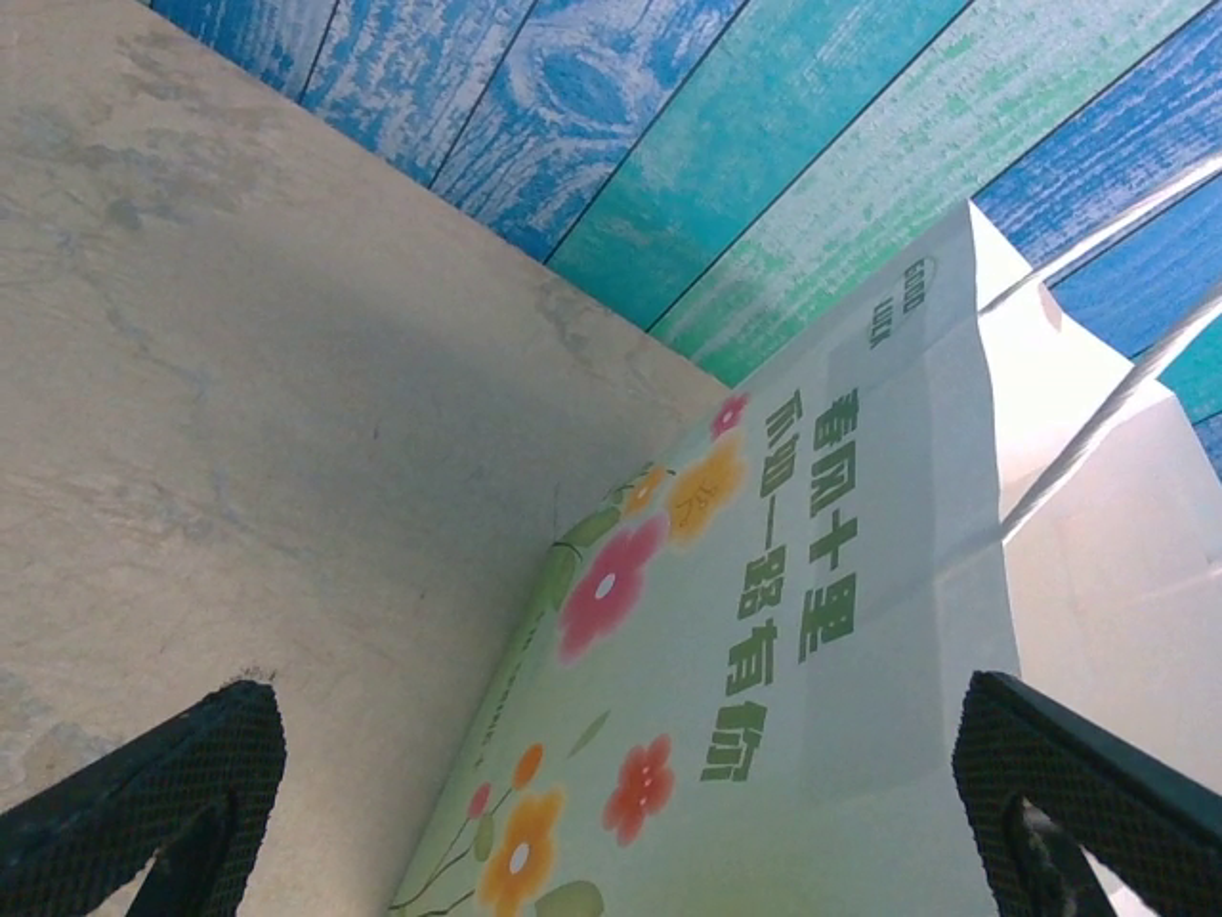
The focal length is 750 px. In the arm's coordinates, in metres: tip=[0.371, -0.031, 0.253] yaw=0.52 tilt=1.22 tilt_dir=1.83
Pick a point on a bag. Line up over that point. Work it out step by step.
Bag: pixel (715, 726)
Where the gripper would land: (213, 914)
Error right in the picture ~ 0.071 m
Error up in the picture ~ 0.028 m
Picture right, in the arm's axes = (cos(yaw), sin(yaw)) = (cos(0.52), sin(0.52)) = (0.868, 0.497)
Picture up, in the arm's axes = (-sin(yaw), cos(yaw)) = (-0.497, 0.868)
Move = error right * picture right + error up * picture up = 0.071 * (0.868, 0.497) + 0.028 * (-0.497, 0.868) = (0.048, 0.060) m
Goal = tip + move = (0.371, -0.031) + (0.048, 0.060) = (0.419, 0.029) m
Distance to move = sqrt(0.048**2 + 0.060**2) = 0.077 m
Lined up before moving (within 0.02 m)? 0.077 >= 0.02, so no
